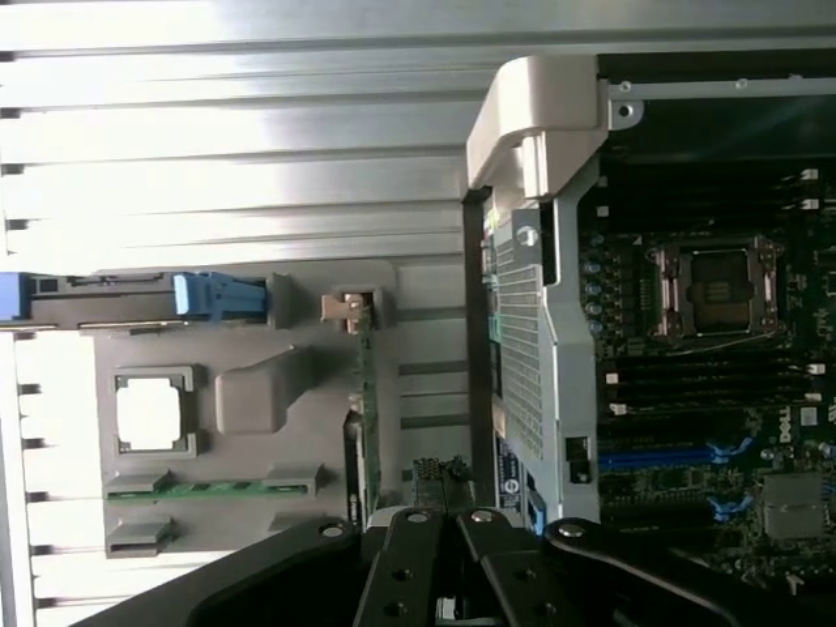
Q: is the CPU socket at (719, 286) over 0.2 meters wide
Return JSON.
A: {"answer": false}
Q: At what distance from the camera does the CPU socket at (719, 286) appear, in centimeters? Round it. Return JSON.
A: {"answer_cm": 36}
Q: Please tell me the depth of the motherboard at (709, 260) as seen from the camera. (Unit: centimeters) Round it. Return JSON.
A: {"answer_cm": 36}
